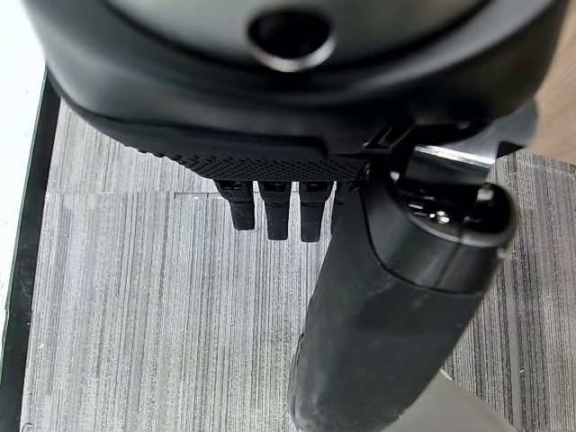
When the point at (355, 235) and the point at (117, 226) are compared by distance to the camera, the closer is the point at (355, 235).
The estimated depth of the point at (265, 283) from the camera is 0.453 meters.
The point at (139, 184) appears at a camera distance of 0.499 meters.
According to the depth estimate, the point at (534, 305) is 0.394 meters from the camera.
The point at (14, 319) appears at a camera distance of 0.457 meters.
